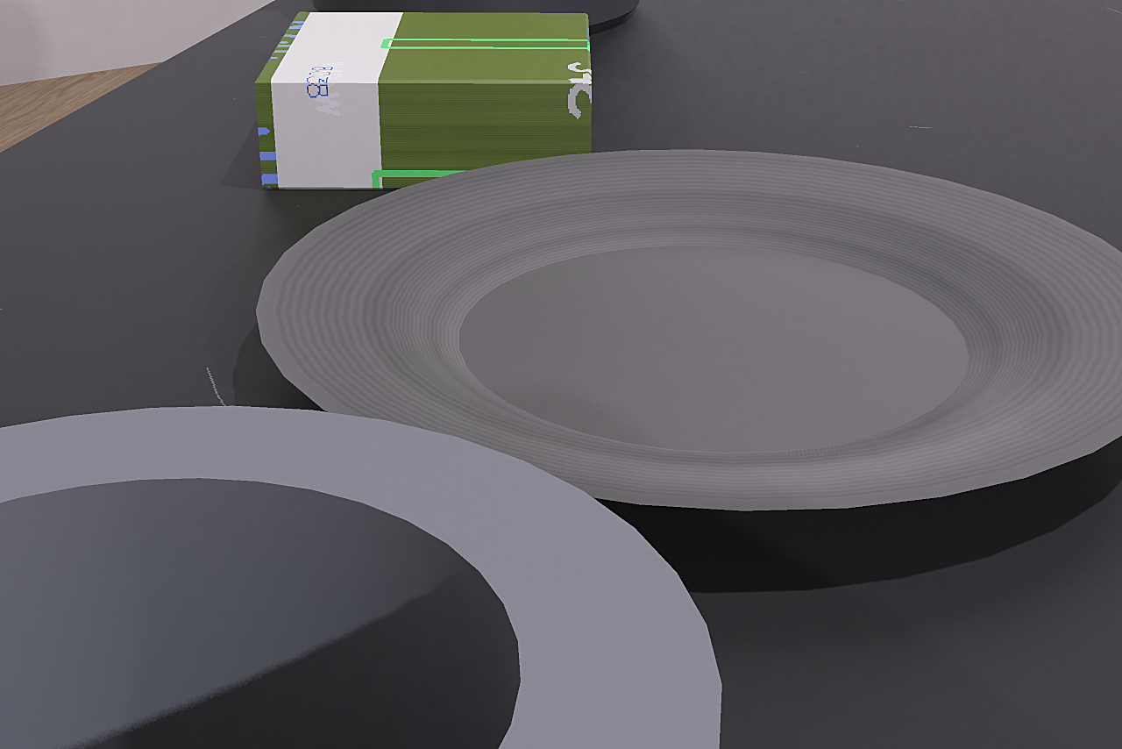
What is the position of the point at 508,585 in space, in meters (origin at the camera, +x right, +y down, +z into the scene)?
(-0.005, 0.021, 0.171)

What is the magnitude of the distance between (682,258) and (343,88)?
0.333 feet

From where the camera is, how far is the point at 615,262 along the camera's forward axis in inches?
14.70

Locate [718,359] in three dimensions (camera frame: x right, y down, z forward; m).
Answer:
(0.030, -0.003, 0.327)

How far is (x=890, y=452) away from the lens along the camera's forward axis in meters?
0.277

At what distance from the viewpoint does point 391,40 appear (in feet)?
1.484

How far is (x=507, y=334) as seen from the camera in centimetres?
33.8

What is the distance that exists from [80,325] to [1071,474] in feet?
0.651

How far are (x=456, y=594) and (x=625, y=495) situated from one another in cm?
8.0

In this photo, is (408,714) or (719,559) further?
(719,559)

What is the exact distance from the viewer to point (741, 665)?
242 mm

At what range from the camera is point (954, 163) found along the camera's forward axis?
1.479 ft

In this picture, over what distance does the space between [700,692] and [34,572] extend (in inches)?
3.20

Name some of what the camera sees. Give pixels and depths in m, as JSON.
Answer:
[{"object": "plate", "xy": [713, 326], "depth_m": 0.341}]

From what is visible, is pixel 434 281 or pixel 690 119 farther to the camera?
pixel 690 119

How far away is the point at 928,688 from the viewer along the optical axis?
23.7cm

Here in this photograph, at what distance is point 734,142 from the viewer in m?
0.467

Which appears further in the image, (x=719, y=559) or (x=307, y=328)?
(x=307, y=328)
